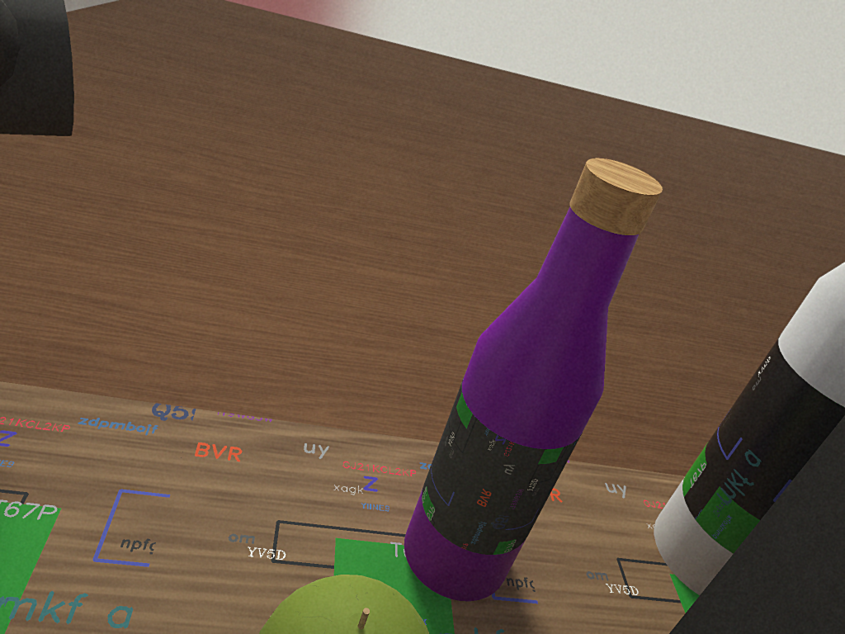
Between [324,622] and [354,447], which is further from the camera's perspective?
[354,447]

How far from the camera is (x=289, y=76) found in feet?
10.631

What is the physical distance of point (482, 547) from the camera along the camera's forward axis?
1.108ft

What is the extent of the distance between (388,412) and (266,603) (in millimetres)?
1200

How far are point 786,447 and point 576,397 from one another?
0.448 ft

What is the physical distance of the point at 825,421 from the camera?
0.331m

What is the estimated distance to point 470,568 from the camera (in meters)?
0.347

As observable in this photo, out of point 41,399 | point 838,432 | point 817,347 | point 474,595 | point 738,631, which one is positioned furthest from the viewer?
point 41,399

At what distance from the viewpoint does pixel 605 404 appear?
5.770ft

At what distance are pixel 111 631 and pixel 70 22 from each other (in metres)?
3.444

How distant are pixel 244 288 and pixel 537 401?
1576mm

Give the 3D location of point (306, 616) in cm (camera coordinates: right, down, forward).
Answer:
(-4.4, 11.4, 26.4)

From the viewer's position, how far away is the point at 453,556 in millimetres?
345

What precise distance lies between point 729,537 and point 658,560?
0.175ft

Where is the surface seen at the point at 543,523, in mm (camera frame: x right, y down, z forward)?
(73, 126, 420)

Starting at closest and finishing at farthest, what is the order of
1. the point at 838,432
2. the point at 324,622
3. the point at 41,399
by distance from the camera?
the point at 838,432 < the point at 324,622 < the point at 41,399

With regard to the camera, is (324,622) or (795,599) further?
(324,622)

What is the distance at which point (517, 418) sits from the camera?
0.959ft

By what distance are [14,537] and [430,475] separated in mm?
201

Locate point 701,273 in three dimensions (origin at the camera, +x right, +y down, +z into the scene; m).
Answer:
(1.040, -0.162, 2.582)

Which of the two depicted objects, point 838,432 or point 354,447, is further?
point 354,447

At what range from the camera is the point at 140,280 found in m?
1.695

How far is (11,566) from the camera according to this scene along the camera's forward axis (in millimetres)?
318
